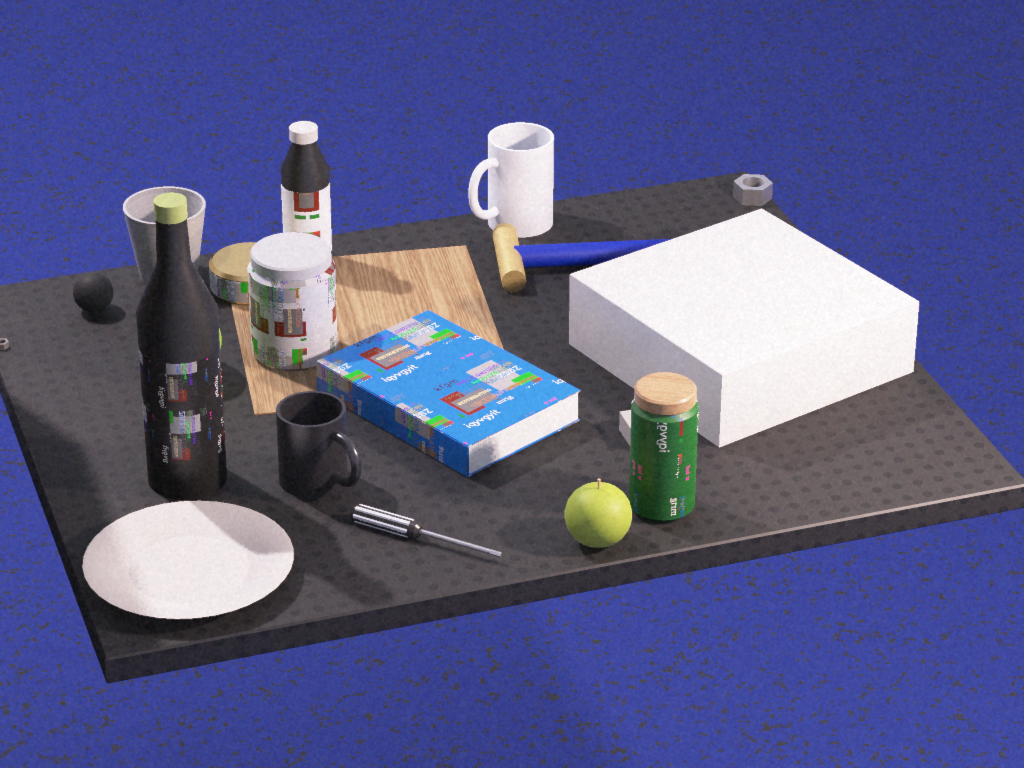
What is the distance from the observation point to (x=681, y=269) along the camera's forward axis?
3052 mm

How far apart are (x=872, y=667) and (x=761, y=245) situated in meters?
0.88

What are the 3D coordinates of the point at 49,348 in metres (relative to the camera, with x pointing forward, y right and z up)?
(3.077, -0.479, 0.037)

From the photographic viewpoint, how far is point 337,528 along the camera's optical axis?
9.146 feet

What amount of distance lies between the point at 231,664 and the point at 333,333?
2.887ft

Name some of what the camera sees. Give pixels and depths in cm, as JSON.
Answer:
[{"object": "jar", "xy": [292, 301], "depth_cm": 298.6}, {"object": "plate", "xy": [188, 559], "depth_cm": 273.5}]

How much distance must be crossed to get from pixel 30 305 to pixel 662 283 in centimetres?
67.8

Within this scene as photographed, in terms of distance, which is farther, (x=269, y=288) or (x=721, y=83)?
(x=721, y=83)

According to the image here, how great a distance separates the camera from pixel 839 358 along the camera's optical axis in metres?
2.96

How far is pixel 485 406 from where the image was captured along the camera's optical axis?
2908mm

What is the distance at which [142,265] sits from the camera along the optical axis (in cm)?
317.8

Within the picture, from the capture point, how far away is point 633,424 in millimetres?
2760

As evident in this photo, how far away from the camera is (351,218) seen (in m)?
4.86

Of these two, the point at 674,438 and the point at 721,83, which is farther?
the point at 721,83

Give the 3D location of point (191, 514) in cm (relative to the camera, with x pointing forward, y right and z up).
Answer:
(278.5, -30.1, -12.2)

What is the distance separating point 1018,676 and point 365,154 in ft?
5.71

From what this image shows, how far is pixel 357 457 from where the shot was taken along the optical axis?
2.79 metres
